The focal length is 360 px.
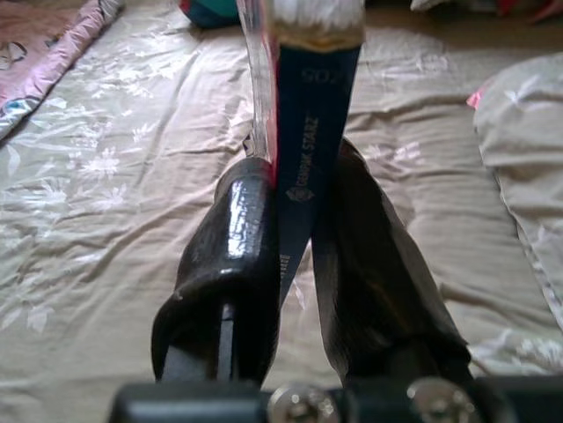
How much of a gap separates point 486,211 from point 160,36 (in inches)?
36.81

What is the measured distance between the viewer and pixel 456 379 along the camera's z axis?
0.223 ft

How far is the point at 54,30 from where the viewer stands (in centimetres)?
105.8

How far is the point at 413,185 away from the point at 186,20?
0.864 meters

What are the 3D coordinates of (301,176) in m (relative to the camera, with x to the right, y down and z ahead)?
(0.004, -0.006, 0.067)

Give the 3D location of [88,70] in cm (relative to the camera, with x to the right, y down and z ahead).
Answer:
(-48.9, -35.7, 91.0)

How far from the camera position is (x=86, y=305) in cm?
46.1

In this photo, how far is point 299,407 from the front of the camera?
2.11 inches

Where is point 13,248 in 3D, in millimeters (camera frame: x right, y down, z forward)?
(-407, 61, 545)

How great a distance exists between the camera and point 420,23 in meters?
0.799

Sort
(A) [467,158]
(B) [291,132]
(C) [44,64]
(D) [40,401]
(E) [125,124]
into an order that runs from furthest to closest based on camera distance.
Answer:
1. (C) [44,64]
2. (E) [125,124]
3. (A) [467,158]
4. (D) [40,401]
5. (B) [291,132]

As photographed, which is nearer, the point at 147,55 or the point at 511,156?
the point at 511,156

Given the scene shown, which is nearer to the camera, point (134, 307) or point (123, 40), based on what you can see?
point (134, 307)

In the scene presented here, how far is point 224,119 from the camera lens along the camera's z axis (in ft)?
2.267

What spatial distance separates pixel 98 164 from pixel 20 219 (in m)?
0.154

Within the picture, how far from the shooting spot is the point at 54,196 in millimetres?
615

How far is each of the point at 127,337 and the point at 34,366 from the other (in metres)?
0.110

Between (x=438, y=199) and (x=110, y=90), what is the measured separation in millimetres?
757

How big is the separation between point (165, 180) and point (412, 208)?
39.7cm

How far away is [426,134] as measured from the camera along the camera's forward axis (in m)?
0.584

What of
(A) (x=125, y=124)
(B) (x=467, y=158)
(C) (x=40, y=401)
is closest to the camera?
(C) (x=40, y=401)

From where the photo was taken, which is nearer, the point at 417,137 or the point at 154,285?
the point at 154,285

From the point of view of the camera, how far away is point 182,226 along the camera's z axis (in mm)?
525
